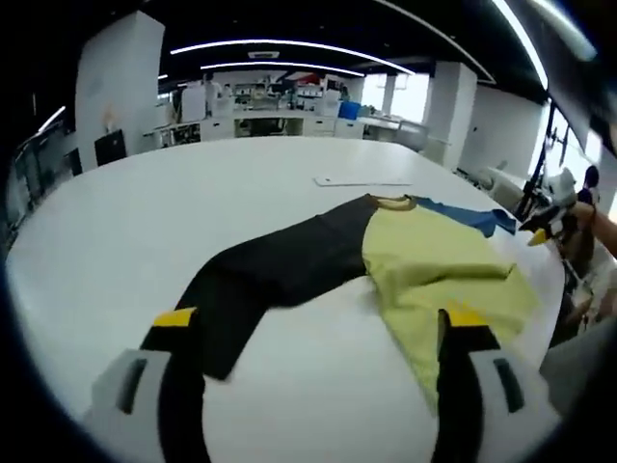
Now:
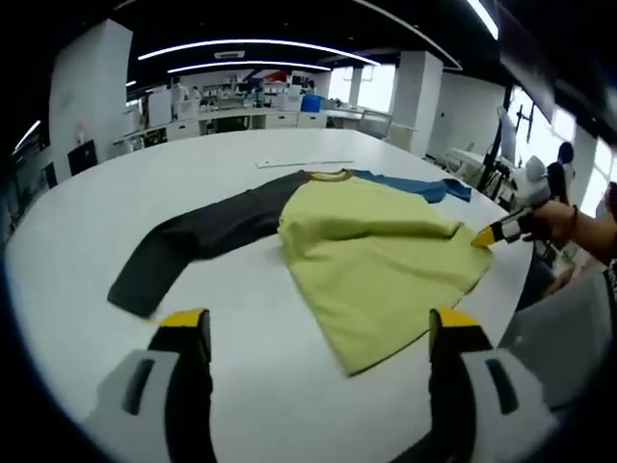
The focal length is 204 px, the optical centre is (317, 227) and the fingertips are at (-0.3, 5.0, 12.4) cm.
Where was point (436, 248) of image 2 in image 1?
[496, 289]
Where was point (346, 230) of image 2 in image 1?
[430, 274]
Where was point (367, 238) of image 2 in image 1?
[445, 282]
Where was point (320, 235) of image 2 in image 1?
[409, 281]
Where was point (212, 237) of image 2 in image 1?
[295, 280]
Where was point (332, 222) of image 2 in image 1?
[419, 266]
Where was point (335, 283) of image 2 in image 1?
[425, 333]
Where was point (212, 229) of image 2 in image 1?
[292, 268]
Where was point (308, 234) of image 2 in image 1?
[400, 282]
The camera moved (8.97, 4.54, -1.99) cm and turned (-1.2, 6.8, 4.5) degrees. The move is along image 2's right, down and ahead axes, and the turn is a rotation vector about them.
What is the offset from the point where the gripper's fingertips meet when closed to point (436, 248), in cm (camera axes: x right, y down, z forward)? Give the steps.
In image 1: (496, 289)
Lens distortion: too large to triangulate
Estimated depth ≈ 29.1 cm
Right of the camera ≈ 19.3 cm
Down from the camera ≈ 3.4 cm
Offset = (right, down, depth) − fingertips = (19.3, 3.4, 29.1) − (-0.3, 5.0, 12.4) = (19.6, -1.6, 16.7) cm
Between the fingers? no
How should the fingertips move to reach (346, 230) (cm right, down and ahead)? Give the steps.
In image 1: (430, 274)
Lens distortion: too large to triangulate
Estimated depth ≈ 28.7 cm
Right of the camera = (x − centre x) × depth / focal length = (346 − 317) × 28.7 / 204 = 4.1 cm
Down from the camera = (y − centre y) × depth / focal length = (230 − 227) × 28.7 / 204 = 0.4 cm
Offset = (right, down, depth) − fingertips = (4.1, 0.4, 28.7) − (-0.3, 5.0, 12.4) = (4.4, -4.6, 16.3) cm
Between the fingers? no
